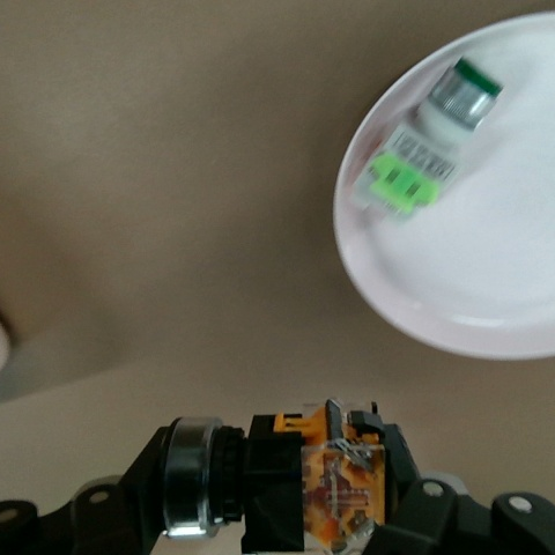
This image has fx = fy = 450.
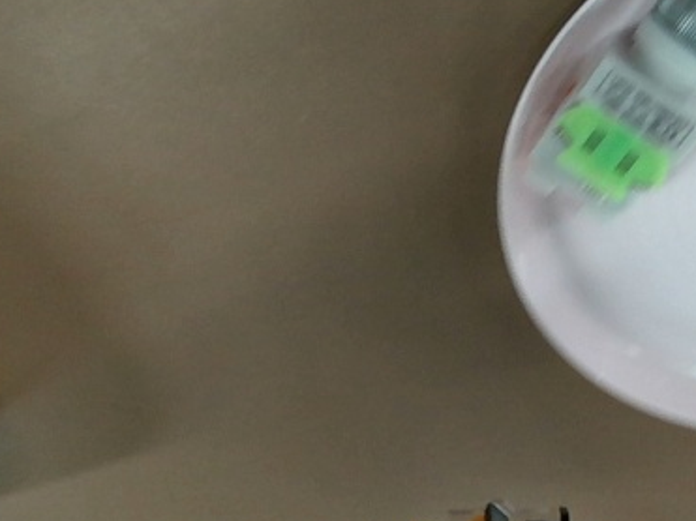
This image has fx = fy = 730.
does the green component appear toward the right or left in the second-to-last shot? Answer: right
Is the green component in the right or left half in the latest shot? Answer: right
